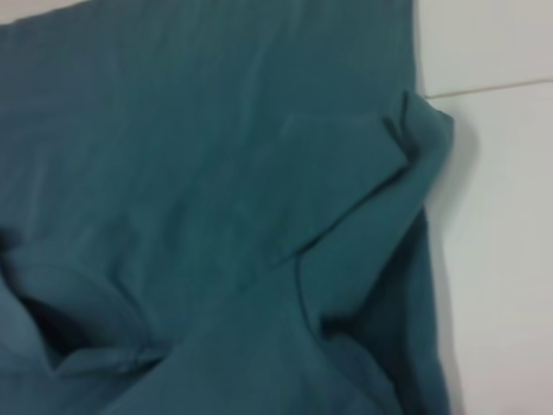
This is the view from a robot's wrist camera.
Question: How far from the camera would you say the point at [424, 246] is?
Answer: 0.251 m, roughly.

Question: How far from the camera would you say the point at [282, 263] is?
Answer: 0.265 m, roughly.

Question: How far from the camera would you say the point at [366, 17] is?
Answer: 0.362 m, roughly.

Question: How far from the camera would you say the point at [506, 92] is?
Answer: 0.291 m, roughly.

